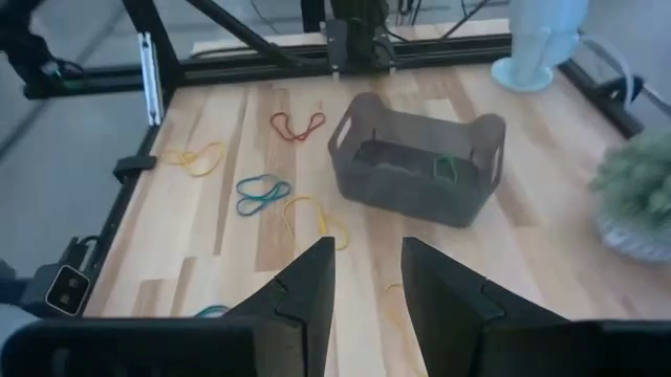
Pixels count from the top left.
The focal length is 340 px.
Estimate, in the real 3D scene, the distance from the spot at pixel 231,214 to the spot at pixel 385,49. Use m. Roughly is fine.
Roughly 0.41 meters.
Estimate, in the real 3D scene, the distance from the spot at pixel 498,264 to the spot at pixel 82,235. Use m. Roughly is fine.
Roughly 0.51 meters.
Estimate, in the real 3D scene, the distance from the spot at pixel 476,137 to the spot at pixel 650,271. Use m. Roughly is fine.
Roughly 0.24 meters.
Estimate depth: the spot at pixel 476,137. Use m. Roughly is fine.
Roughly 0.46 meters.
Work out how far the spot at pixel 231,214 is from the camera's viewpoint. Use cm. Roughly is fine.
Roughly 45 centimeters.
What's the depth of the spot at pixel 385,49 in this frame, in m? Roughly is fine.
Roughly 0.63 meters.
